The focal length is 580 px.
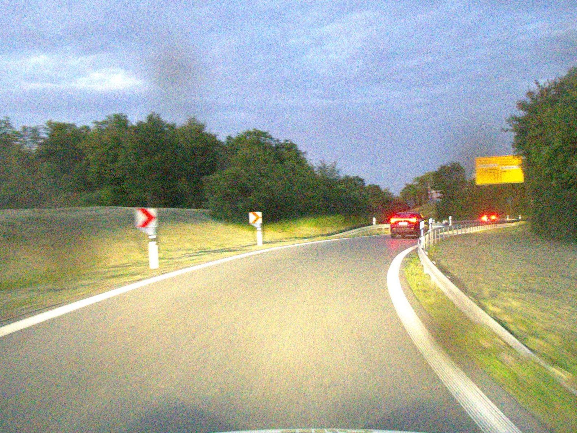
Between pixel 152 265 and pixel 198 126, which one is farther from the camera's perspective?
pixel 198 126

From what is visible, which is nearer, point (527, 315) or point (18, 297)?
point (527, 315)

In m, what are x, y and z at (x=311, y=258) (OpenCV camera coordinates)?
(0.81, 1.44, 21.03)

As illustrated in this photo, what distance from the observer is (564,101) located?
123 feet

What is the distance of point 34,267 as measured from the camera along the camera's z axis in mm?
14087

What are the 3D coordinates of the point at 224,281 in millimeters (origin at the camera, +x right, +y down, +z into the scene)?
(-1506, 1464, 13808)

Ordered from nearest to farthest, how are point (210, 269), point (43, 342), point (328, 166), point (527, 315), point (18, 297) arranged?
point (43, 342) → point (527, 315) → point (18, 297) → point (210, 269) → point (328, 166)

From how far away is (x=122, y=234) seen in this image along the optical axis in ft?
74.1

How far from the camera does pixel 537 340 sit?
7.12 meters

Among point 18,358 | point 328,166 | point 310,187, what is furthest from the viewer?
point 328,166

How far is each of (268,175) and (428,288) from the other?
28529 mm

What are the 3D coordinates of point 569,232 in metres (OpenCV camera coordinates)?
(17.15, 0.93, 35.25)

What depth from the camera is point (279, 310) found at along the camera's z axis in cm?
972

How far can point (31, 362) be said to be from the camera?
6.02 m

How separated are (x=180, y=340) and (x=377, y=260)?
13840 mm

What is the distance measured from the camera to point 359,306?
399 inches

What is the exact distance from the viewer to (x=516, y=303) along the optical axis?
32.4 feet

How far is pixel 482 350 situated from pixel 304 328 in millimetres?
2401

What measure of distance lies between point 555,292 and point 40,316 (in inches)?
378

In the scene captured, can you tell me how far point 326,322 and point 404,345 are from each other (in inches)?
65.6

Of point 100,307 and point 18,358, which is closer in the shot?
point 18,358

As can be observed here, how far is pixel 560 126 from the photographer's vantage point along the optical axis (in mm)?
36584

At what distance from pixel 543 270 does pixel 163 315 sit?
11362mm
